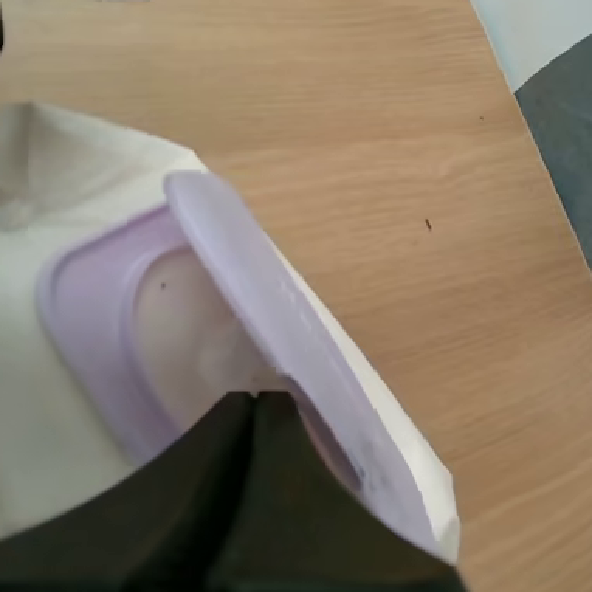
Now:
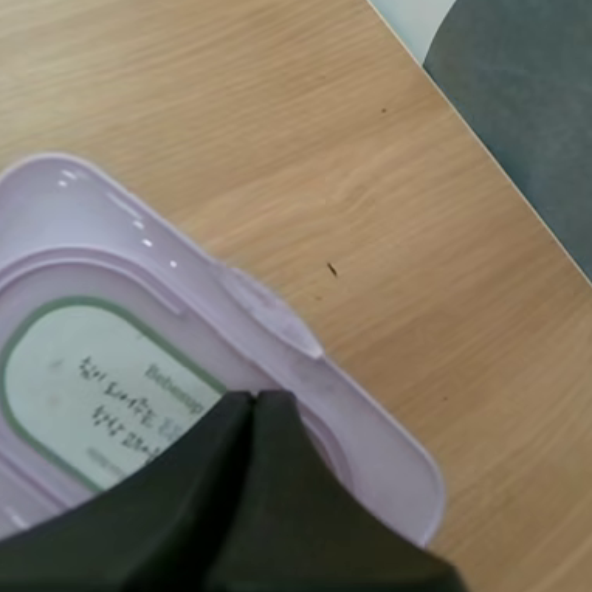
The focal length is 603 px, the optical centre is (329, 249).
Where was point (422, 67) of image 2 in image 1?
[513, 94]
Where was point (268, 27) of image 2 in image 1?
[409, 24]
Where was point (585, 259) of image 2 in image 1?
out of view
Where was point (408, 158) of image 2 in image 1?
[492, 161]
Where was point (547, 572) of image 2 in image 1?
[535, 488]
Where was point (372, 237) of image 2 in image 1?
[458, 211]
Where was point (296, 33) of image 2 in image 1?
[428, 36]
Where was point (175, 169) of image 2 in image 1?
[329, 111]
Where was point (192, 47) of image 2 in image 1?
[353, 20]
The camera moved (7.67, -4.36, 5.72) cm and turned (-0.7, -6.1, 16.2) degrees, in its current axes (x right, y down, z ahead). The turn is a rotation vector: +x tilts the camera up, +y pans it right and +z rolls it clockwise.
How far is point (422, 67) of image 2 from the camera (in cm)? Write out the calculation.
In image 1: (513, 94)
Lens distortion: small
Without the rotation = (513, 94) rotated by (0.7, 6.1, -16.2) degrees = (531, 24)
Disparity in x = 531 - 422 = 109 px
Pixels from centre = 531 - 329 = 202 px
Depth = (focal length * move right - pixels from centre * move ahead) / disparity = (603 * 7.67 - 202 * 5.72) / 109 = (4625.01 - 1155.44) / 109 = 3469.57 / 109 = 31.8 cm
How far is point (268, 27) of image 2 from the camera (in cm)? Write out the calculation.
In image 1: (409, 24)
Lens distortion: small
Without the rotation = (409, 24) rotated by (0.7, 6.1, -16.2) degrees = (406, -10)
Disparity in x = 406 - 268 = 138 px
Pixels from centre = 406 - 329 = 77 px
Depth = (focal length * move right - pixels from centre * move ahead) / disparity = (603 * 7.67 - 77 * 5.72) / 138 = (4625.01 - 440.44) / 138 = 4184.57 / 138 = 30.3 cm
